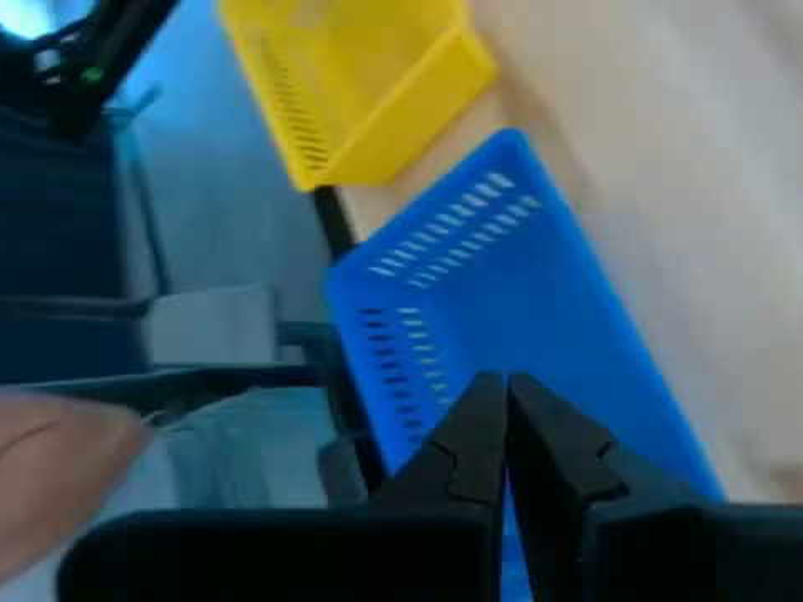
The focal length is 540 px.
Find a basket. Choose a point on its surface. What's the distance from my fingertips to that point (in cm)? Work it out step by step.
Where the fingertips would meet: pixel (510, 393), depth ≈ 10.9 cm
Basket: pixel (368, 69), depth ≈ 32.2 cm
Ahead = object depth - fingertip depth = 32.2 - 10.9 = 21.3 cm
Right of the fingertips ≈ -6.3 cm
Down from the fingertips ≈ -15.6 cm
Straight-line distance = √(ahead² + right² + down²) = √(21.3² + (-6.3)² + (-15.6)²) = 27.1 cm
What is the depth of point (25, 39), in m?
0.468
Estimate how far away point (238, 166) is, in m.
1.808
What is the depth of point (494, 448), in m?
0.072
